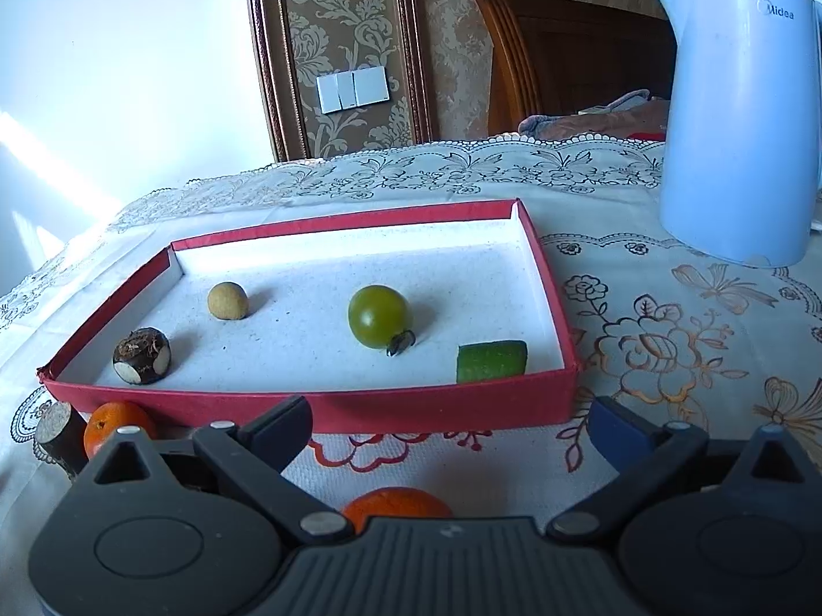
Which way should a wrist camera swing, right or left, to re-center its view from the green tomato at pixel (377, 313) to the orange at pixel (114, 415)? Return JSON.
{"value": "left"}
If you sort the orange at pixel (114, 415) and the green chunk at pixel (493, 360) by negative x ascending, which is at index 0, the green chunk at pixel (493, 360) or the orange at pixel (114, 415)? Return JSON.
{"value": "the green chunk"}
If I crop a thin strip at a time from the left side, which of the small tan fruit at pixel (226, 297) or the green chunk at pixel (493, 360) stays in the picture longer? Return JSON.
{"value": "the green chunk"}
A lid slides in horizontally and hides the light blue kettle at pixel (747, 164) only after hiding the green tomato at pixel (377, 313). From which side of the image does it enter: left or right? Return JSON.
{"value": "left"}
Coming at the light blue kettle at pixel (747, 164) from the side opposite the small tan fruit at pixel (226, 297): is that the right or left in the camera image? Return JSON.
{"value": "right"}
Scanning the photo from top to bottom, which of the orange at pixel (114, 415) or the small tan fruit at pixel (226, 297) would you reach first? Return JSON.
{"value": "the small tan fruit"}
